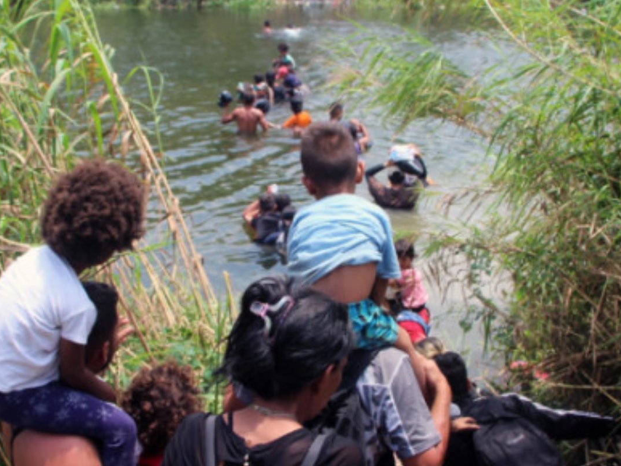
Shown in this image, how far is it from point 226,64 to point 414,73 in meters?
16.7

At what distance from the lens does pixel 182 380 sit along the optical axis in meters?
3.14

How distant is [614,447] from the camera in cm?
365

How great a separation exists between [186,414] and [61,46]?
92.0 inches

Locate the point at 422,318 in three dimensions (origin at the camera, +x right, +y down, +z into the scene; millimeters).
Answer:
(785, 596, 5468)

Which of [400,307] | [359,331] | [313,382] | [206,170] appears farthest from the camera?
[206,170]

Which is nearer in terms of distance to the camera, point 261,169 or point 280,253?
point 280,253

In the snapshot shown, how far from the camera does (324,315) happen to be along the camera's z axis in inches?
82.0

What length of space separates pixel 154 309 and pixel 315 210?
239cm

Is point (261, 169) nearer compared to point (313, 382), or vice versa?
point (313, 382)

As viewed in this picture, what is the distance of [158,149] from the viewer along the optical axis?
1262cm

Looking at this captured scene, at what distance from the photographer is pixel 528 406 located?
3.42 m

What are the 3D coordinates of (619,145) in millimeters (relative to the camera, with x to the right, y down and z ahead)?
(1472, -414, 3714)

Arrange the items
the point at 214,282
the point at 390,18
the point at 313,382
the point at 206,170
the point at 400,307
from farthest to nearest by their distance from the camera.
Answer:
the point at 206,170 > the point at 214,282 > the point at 400,307 > the point at 390,18 > the point at 313,382

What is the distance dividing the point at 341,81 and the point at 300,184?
649cm

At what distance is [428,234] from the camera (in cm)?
446

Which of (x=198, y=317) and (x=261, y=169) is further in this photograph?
(x=261, y=169)

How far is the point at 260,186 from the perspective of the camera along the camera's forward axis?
11.2 metres

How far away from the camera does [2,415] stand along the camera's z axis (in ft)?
8.06

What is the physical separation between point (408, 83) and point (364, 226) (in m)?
1.93

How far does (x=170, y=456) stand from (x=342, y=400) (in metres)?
0.62

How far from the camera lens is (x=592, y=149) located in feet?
12.4

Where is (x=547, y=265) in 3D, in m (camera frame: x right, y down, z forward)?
(1.15, 0.16, 3.77)
